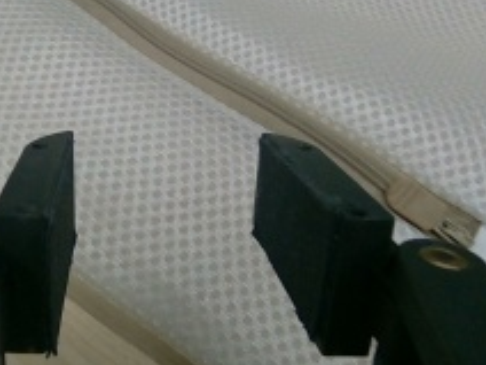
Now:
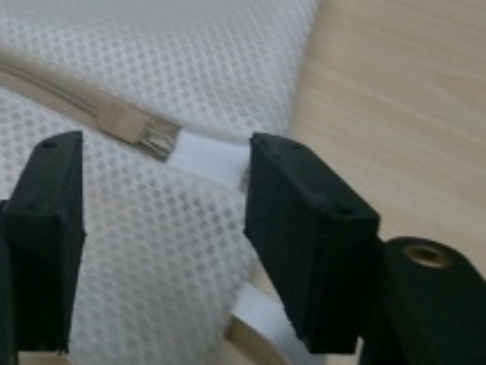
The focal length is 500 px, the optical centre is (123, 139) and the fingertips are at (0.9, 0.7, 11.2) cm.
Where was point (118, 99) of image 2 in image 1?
[410, 178]
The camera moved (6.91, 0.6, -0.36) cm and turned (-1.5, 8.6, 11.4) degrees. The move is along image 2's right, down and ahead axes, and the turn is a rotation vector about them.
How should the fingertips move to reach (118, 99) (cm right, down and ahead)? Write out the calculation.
Same point in image 1: (410, 178)
Lens distortion: small
With the camera's turn undone = (410, 178) rotated by (1.5, -8.6, -11.4) degrees = (318, 116)
Parallax in x = 318 - 118 = 200 px
Pixels from centre = 318 - 123 = 195 px
Depth = (focal length * move right - pixels from centre * move ahead) / parallax = (500 * 6.91 - 195 * (-0.36)) / 200 = (3455 - (-70.2)) / 200 = 3525.2 / 200 = 17.6 cm
Right of the camera = (x - centre x) * depth / focal length = (118 - 123) * 17.6 / 500 = -0.2 cm
Down from the camera = (y - centre y) * depth / focal length = (99 - 139) * 17.6 / 500 = -1.4 cm
Offset = (right, down, depth) - fingertips = (-0.2, -1.4, 17.6) - (0.9, 0.7, 11.2) = (-1.1, -2.1, 6.4) cm
Would closing now pinch that exact spot? no
